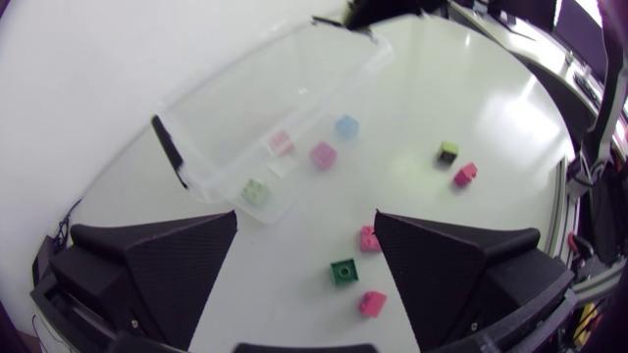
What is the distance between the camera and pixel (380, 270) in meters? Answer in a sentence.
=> From where the picture was taken, pixel (380, 270) is about 0.263 m away.
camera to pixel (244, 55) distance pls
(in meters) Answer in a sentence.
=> In camera coordinates, pixel (244, 55) has a depth of 0.606 m.
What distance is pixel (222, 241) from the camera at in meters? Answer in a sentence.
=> Relative to the camera, pixel (222, 241) sits at a depth of 0.089 m.
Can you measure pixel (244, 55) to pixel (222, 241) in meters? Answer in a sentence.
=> The real-world distance between pixel (244, 55) and pixel (222, 241) is approximately 0.643 m.
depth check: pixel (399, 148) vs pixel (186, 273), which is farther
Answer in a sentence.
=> From the camera's viewpoint, the farther of pixel (399, 148) and pixel (186, 273) is pixel (399, 148).
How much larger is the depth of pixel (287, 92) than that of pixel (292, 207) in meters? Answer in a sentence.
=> Taking pixel (292, 207) as the reference, pixel (287, 92) is farther away by 0.144 m.
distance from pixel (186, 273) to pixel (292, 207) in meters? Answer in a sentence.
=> The distance of pixel (186, 273) from pixel (292, 207) is about 0.273 m.
